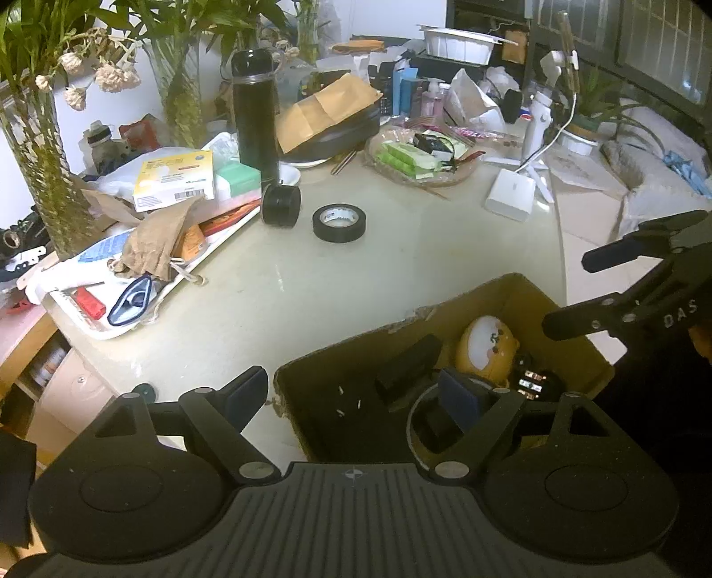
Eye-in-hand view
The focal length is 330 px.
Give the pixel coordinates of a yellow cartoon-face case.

487,346

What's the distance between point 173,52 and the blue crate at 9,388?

This photo doesn't show any blue crate.

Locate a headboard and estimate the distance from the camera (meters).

The camera can't see the headboard from here.

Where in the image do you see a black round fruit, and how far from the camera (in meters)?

I can't tell, because I don't see any black round fruit.

